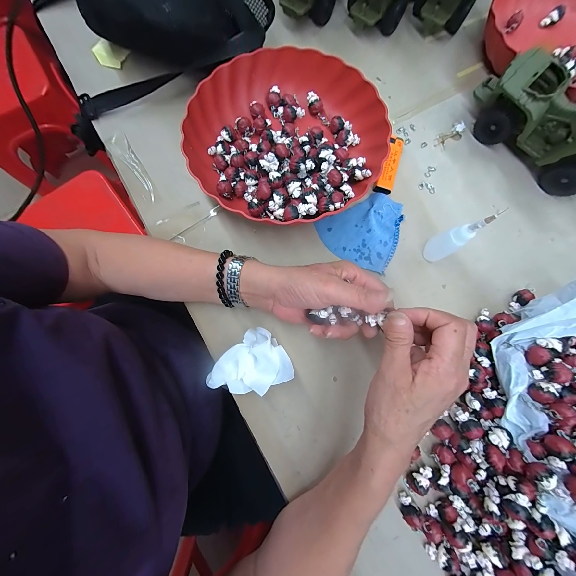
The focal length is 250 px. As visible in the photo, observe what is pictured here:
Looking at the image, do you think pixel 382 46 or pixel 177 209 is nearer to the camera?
pixel 177 209

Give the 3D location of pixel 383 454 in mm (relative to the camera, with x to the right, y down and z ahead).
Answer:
(75, 130, 193)

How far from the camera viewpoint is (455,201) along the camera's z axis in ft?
1.113

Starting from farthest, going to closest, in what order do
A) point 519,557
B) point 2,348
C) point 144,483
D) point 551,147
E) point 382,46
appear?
1. point 382,46
2. point 551,147
3. point 519,557
4. point 144,483
5. point 2,348

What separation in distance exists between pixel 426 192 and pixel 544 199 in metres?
0.164

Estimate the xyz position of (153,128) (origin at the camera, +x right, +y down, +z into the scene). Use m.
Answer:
(-0.196, -0.232, 0.357)

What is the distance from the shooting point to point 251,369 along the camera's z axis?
0.938 feet

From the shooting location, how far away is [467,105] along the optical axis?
14.32 inches

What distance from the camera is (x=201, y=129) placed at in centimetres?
31.7

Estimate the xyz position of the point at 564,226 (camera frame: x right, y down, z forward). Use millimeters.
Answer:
(372, -82, 331)

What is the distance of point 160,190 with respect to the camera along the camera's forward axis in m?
0.338

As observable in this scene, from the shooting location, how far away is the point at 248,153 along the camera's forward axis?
0.322 meters

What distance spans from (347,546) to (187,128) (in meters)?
0.455

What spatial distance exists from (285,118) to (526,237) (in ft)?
1.198

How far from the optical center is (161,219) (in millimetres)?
327

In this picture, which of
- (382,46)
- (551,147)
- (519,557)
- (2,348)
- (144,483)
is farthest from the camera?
(382,46)

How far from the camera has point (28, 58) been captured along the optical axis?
632mm

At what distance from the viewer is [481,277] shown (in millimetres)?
320

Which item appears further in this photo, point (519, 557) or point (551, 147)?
point (551, 147)

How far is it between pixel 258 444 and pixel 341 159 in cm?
37.0

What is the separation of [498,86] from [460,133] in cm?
5.9

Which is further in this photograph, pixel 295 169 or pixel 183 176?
pixel 183 176

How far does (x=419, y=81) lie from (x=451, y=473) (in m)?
0.526
